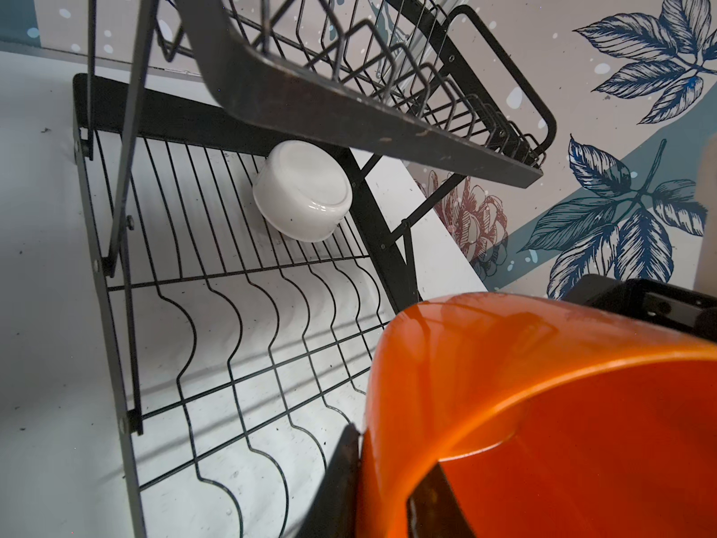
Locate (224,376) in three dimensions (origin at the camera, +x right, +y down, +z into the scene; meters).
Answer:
(-0.112, 0.084, 0.266)

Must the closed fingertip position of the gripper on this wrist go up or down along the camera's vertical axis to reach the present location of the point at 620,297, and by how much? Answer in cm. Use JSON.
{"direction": "up", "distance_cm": 3.4}

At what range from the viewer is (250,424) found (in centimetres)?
26.0

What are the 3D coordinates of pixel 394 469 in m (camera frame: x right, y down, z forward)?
(0.008, 0.038, 0.062)

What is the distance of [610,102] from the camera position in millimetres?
459

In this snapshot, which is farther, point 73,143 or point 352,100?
point 73,143

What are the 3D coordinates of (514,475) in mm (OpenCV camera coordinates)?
(73, 89, 137)

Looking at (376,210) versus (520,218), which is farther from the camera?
(520,218)

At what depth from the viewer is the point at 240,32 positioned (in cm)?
7.2

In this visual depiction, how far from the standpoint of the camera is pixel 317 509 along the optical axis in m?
0.065

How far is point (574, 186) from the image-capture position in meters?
0.526

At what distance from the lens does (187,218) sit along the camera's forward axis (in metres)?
0.306

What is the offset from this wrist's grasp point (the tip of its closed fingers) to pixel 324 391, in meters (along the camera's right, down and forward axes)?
(-0.038, 0.061, 0.203)

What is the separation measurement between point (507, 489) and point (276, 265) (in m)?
0.277

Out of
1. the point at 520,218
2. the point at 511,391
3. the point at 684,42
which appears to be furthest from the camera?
the point at 520,218

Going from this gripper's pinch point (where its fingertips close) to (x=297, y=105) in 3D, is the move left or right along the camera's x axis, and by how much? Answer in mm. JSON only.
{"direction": "left", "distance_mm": 24}

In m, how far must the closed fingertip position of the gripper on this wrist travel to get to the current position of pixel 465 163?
0.133

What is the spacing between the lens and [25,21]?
1.048ft

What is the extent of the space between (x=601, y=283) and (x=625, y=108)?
487 millimetres

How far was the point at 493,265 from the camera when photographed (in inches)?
26.39

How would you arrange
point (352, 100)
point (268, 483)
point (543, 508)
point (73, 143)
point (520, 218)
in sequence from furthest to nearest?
point (520, 218) > point (73, 143) > point (268, 483) > point (543, 508) > point (352, 100)

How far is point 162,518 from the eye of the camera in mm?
211

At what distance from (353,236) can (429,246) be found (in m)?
0.207

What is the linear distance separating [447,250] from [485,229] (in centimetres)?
13.5

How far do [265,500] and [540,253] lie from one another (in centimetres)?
60.6

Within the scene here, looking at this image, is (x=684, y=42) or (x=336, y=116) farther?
(x=684, y=42)

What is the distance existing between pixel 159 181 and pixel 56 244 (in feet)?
0.297
